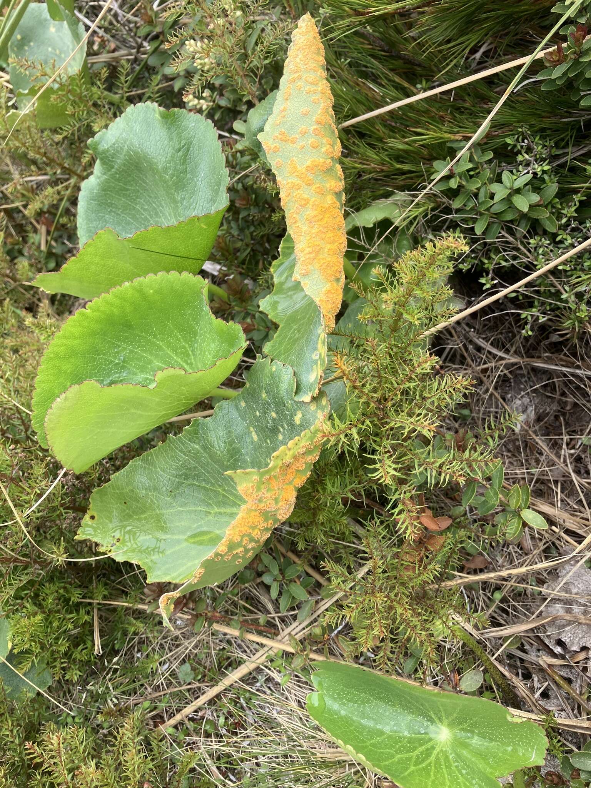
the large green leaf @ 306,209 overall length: 0.190 m.
